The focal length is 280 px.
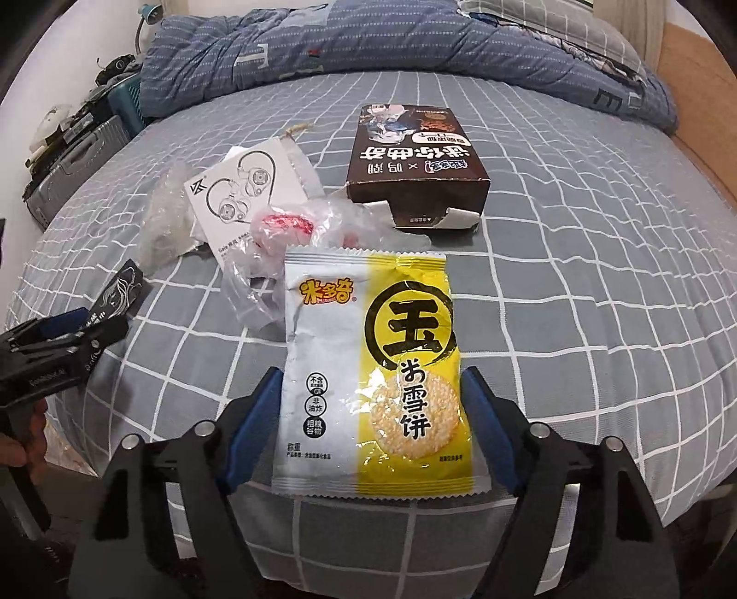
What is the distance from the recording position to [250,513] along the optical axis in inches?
3.83

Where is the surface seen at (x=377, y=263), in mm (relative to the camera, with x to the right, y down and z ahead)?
(1, -17, 126)

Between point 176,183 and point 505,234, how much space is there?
0.301m

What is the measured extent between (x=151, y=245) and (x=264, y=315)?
0.497ft

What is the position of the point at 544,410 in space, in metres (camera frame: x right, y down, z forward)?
(0.082, 0.054, 0.113)

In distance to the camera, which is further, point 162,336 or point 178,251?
point 178,251

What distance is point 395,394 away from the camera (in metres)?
0.112

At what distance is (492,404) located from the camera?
8.8 cm

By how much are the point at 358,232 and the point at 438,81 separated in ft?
2.180

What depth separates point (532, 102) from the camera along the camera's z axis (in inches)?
18.12

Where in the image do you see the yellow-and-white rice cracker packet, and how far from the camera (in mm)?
[373, 369], 116 mm

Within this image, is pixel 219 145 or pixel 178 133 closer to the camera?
pixel 219 145

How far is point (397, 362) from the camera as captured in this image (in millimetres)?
117

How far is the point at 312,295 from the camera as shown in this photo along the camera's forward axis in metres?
0.117

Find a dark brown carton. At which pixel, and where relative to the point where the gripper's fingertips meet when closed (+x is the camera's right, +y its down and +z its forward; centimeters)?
(417, 161), offset (2.7, -12.7, 3.9)

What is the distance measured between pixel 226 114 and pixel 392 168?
604 millimetres

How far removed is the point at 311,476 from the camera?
9.7 cm

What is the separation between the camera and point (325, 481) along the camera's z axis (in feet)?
0.318

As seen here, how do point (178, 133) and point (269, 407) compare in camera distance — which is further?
point (178, 133)
